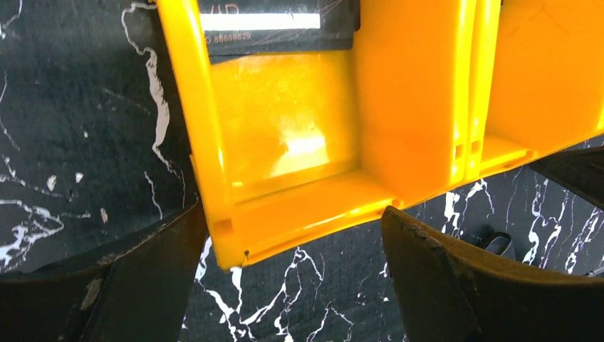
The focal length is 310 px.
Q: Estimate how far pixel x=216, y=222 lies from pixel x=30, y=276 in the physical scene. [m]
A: about 0.071 m
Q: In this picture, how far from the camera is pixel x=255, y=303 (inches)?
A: about 8.8 in
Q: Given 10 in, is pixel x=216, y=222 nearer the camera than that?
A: yes
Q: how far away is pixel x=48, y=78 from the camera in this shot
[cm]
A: about 13.7 cm
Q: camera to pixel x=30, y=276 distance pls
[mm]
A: about 60 mm
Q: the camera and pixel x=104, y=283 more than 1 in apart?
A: yes
